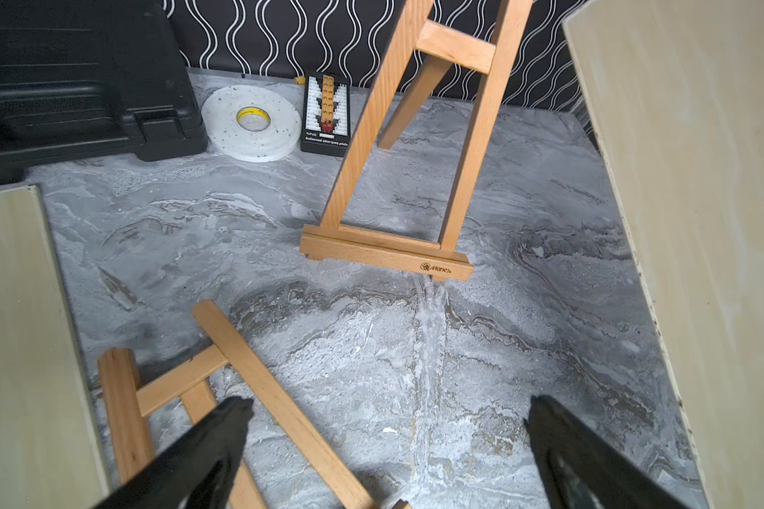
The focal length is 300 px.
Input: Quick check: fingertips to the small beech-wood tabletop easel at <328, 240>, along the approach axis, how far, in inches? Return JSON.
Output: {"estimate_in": 8.1}
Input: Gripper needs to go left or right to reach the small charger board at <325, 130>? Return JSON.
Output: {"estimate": "left"}
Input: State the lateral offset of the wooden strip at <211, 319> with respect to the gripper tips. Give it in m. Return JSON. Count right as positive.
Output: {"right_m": -0.157}
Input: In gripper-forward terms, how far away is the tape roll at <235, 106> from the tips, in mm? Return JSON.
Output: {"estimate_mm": 369}
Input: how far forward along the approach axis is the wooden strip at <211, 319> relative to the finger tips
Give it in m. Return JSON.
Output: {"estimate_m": 0.142}
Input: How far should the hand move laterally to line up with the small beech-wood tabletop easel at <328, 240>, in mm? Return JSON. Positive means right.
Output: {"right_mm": -63}
